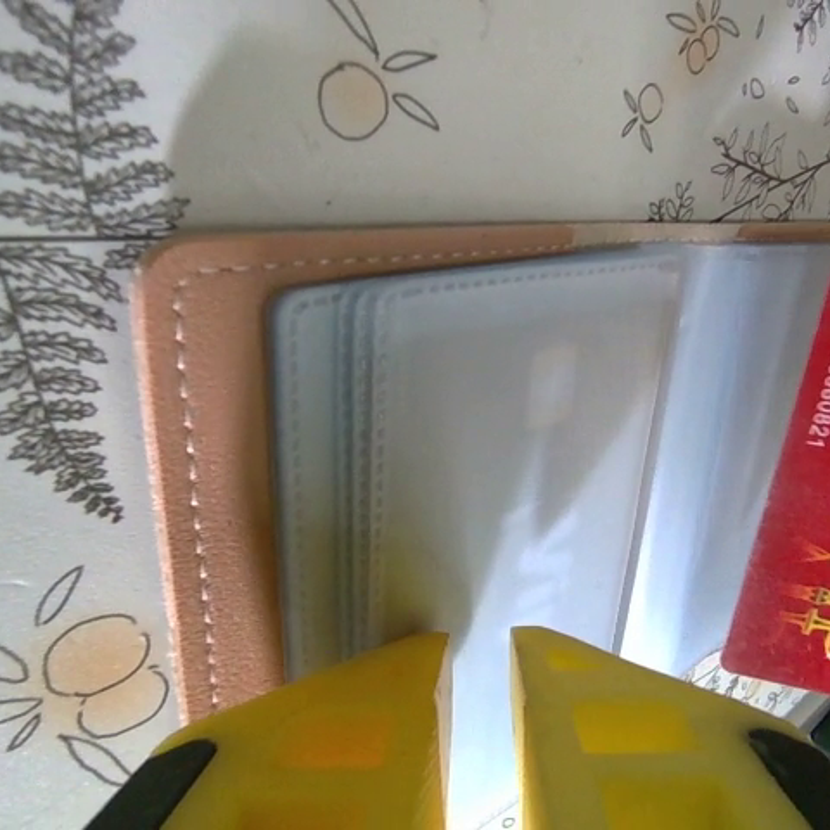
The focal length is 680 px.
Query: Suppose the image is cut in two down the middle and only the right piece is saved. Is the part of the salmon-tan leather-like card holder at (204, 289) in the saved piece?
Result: No.
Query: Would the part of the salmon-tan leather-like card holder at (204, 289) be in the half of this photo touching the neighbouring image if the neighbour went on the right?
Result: No.
